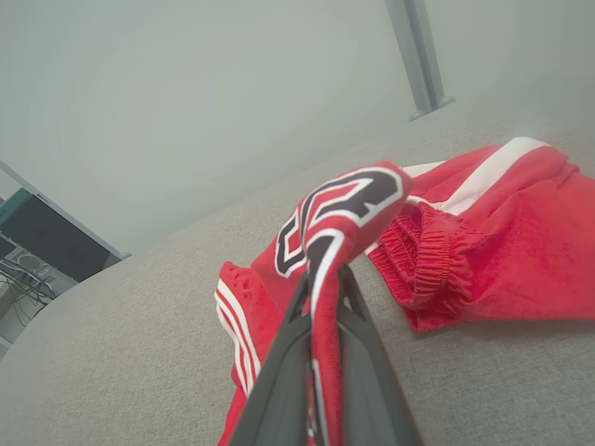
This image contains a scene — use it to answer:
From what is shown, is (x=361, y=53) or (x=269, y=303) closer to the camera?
(x=269, y=303)

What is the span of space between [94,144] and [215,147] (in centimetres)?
25.6

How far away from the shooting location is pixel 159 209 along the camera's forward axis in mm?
815

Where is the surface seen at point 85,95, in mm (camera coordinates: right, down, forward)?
(-417, -251, 621)

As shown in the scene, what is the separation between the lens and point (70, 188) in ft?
2.487

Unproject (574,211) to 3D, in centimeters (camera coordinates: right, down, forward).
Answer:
(15.4, -0.6, 15.5)

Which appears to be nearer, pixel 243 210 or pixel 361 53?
pixel 243 210

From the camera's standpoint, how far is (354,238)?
0.279 feet

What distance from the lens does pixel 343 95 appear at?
630 mm

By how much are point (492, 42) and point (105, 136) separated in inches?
32.05

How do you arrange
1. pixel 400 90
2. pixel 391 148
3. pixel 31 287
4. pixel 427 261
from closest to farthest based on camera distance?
pixel 427 261 → pixel 391 148 → pixel 400 90 → pixel 31 287

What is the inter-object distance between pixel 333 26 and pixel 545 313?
0.582m

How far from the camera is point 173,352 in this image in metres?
0.317

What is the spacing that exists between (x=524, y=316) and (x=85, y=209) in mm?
924

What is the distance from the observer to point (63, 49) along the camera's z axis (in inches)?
22.31

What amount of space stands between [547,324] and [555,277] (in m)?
0.036

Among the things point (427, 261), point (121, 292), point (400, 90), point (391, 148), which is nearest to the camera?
point (427, 261)

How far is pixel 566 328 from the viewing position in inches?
6.25

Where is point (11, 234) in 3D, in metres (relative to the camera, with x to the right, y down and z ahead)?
(-0.991, 0.040, 1.103)

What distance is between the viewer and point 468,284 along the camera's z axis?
0.160m

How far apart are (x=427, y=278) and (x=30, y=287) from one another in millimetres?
1520

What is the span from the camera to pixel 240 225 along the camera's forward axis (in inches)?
17.15

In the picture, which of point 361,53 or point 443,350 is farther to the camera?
point 361,53
